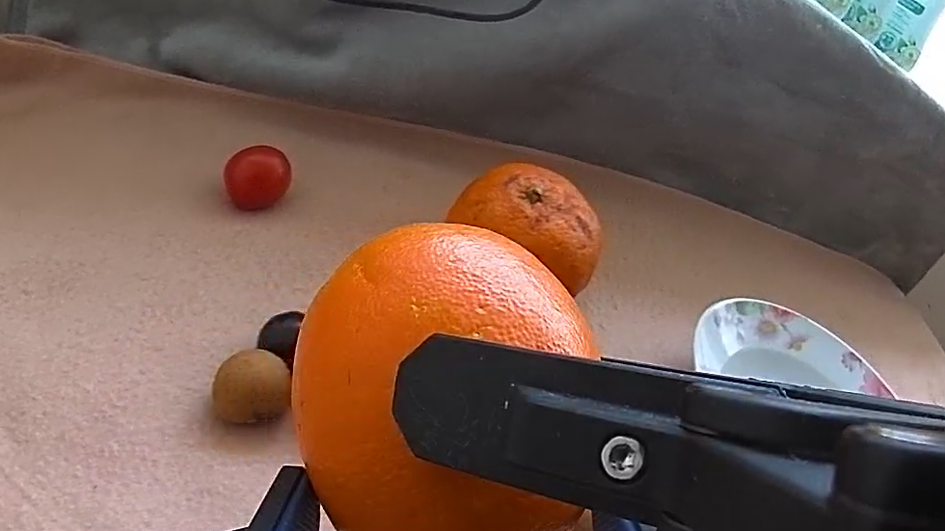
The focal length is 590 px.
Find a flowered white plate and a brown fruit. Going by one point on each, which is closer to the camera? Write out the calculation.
Flowered white plate: pixel (765, 340), depth ≈ 29.6 cm
Brown fruit: pixel (251, 388), depth ≈ 18.5 cm
Compare the depths: 18.5 < 29.6
Answer: brown fruit
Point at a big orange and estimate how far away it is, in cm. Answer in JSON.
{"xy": [427, 523], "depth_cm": 9.5}
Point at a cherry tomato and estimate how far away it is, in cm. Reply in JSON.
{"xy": [256, 175], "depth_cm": 25.8}
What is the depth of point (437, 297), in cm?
10.2
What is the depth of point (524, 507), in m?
0.095
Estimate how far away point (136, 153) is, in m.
0.269
